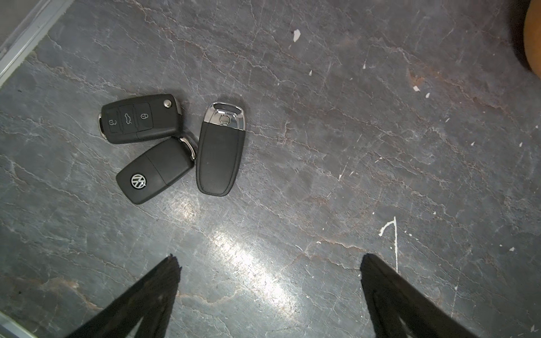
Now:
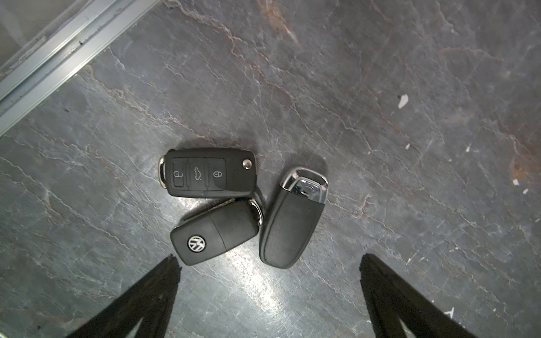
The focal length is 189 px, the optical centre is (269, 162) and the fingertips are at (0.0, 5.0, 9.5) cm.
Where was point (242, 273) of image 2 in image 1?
[192, 211]
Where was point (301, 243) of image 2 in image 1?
[231, 168]
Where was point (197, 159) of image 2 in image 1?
[126, 106]
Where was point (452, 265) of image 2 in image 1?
[381, 175]
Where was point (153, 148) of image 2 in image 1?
[95, 110]
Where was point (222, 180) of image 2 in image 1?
[149, 120]
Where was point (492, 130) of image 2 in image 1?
[381, 46]
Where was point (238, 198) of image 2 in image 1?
[169, 138]
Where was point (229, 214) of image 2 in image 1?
[161, 151]
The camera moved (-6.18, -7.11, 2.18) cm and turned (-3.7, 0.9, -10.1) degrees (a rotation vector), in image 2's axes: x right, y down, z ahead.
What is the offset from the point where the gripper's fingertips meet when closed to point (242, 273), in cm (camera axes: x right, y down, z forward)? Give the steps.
Match in image 1: (192, 211)
Lens distortion: small
With the camera's turn undone = (192, 211) rotated by (3.7, -0.9, 10.1) degrees = (183, 184)
Parallax in y = 184 - 273 = -89 px
Pixels from centre = 184 - 162 = 22 px
Depth = (focal length * move down - pixels from centre * move ahead) / parallax = (189 * (-7.11) - 22 * 2.18) / (-89) = (-1343.79 - 47.96) / (-89) = -1391.75 / (-89) = 15.6 cm
Right of the camera ≈ -2.2 cm
Down from the camera ≈ 8.6 cm
From the fingertips = (right, down, depth) - fingertips = (-2.2, 8.6, 15.6) - (0.0, 5.0, 9.5) = (-2.2, 3.6, 6.1) cm
Between the fingers? no
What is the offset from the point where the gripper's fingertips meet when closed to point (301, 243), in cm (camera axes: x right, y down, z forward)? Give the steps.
Match in image 1: (231, 168)
Lens distortion: small
With the camera's turn undone = (231, 168) rotated by (3.7, -0.9, 10.1) degrees = (228, 149)
Parallax in y = 149 - 243 = -94 px
Pixels from centre = 149 - 162 = -13 px
Depth = (focal length * move down - pixels from centre * move ahead) / parallax = (189 * (-7.11) - (-13) * 2.18) / (-94) = (-1343.79 - (-28.34)) / (-94) = -1315.45 / (-94) = 14.0 cm
Right of the camera ≈ 2.3 cm
Down from the camera ≈ 5.6 cm
From the fingertips = (right, down, depth) - fingertips = (2.3, 5.6, 14.0) - (0.0, 5.0, 9.5) = (2.3, 0.6, 4.5) cm
Between the fingers? no
